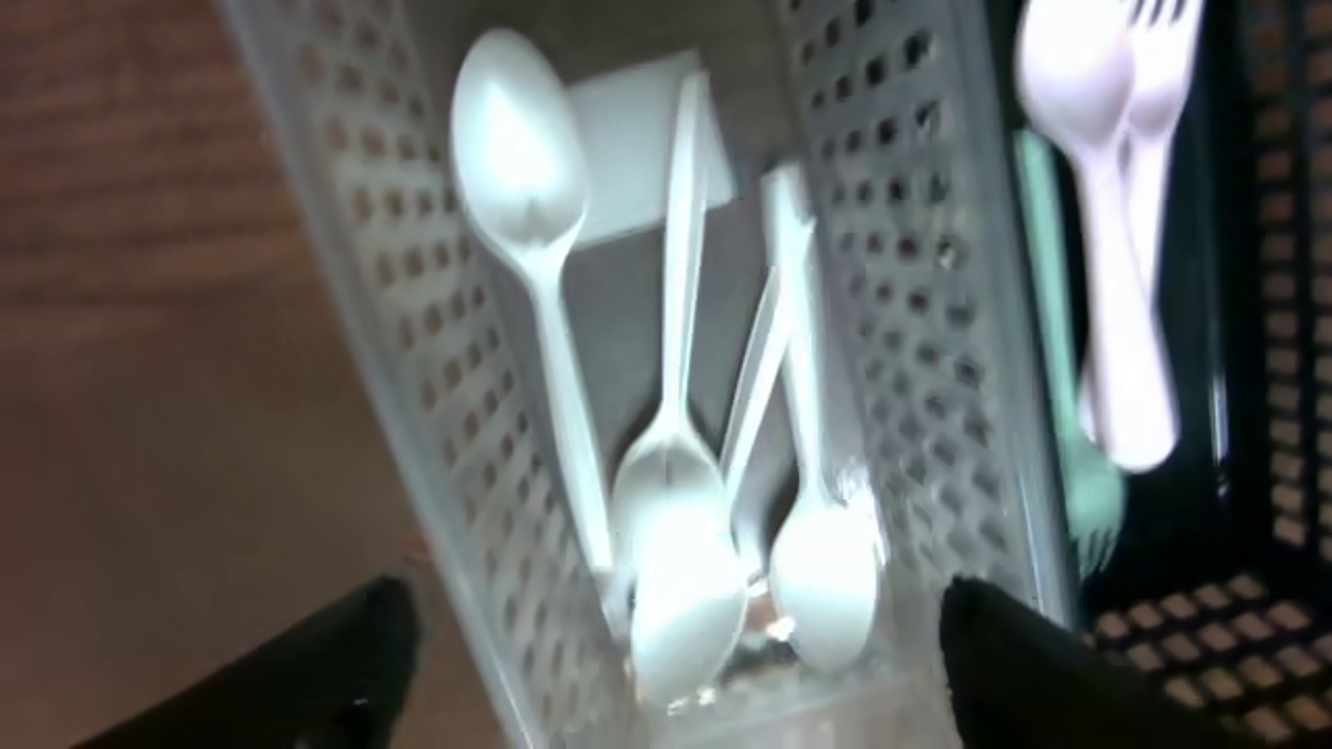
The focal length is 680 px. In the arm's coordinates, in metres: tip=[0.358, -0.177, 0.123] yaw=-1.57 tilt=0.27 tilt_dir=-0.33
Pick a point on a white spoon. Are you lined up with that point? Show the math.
White spoon: at (1074, 53)
Spot straight below the gripper: (633, 399)
Error right in the image ≈ 0.128 m
Error up in the image ≈ 0.107 m
Image right, in the arm's axes = (cos(yaw), sin(yaw)) = (cos(-1.57), sin(-1.57)) = (0.001, -1.000)
Image up, in the arm's axes = (-sin(yaw), cos(yaw)) = (1.000, 0.001)
Move = error right × image right + error up × image up = 0.128 × (0.001, -1.000) + 0.107 × (1.000, 0.001) = (0.107, -0.128) m
Target = tip + move = (0.358, -0.177) + (0.107, -0.128) = (0.465, -0.305) m
Length of the move = √(0.107² + (-0.128)²) = 0.167 m
Lined up (within 0.02 m)? 0.167 ≥ 0.02, so no
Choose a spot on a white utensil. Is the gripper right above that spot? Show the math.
White utensil: at (521, 167)
Spot straight below the gripper: (633, 399)
Error right in the image ≈ -0.032 m
Error up in the image ≈ 0.071 m
Image right, in the arm's axes = (cos(yaw), sin(yaw)) = (cos(-1.57), sin(-1.57)) = (0.001, -1.000)
Image up, in the arm's axes = (-sin(yaw), cos(yaw)) = (1.000, 0.001)
Move = error right × image right + error up × image up = -0.032 × (0.001, -1.000) + 0.071 × (1.000, 0.001) = (0.071, 0.032) m
Target = tip + move = (0.358, -0.177) + (0.071, 0.032) = (0.429, -0.145) m
Length of the move = √(0.071² + 0.032²) = 0.078 m
Lined up (within 0.02 m)? 0.078 ≥ 0.02, so no
